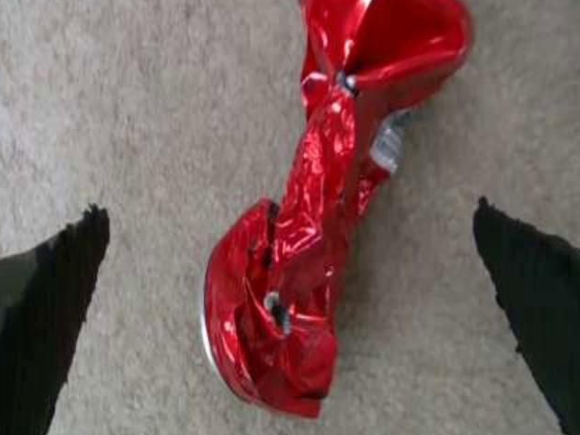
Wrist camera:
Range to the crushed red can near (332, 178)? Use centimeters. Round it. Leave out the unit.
13
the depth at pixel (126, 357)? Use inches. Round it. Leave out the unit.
10
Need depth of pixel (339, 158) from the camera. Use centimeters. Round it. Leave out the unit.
13
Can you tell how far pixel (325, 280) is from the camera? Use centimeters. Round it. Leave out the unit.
15
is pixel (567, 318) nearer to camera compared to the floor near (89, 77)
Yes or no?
Yes
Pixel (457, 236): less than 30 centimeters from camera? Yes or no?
Yes
